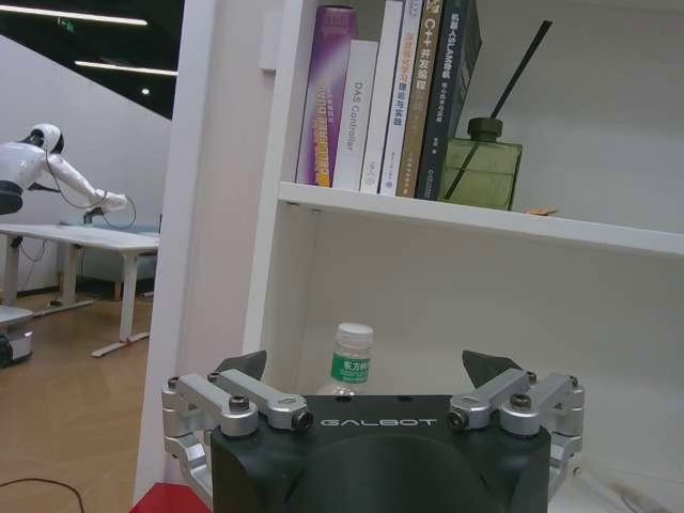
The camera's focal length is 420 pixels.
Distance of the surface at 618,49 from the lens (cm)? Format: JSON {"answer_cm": 58.7}
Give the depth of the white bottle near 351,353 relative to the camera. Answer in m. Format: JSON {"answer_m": 0.442}
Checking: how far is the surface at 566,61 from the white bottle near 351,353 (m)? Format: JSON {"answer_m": 0.518}
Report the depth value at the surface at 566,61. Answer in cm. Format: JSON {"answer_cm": 59.7}
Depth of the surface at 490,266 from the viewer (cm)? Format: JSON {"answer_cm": 63.0}
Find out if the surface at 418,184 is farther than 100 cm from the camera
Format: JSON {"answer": false}
